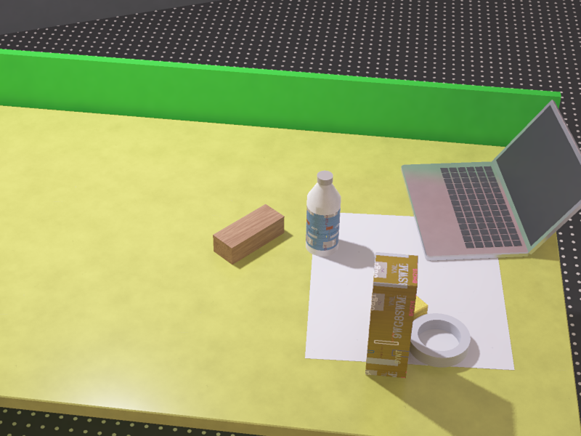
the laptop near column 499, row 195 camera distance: 2.09 m
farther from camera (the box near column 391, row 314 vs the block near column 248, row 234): the block
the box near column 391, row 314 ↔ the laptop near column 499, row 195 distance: 0.58 m
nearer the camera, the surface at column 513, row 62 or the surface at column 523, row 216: the surface at column 523, row 216
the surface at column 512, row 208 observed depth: 2.05 m
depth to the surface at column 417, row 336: 1.75 m
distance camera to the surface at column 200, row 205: 2.07 m
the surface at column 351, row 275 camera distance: 1.91 m
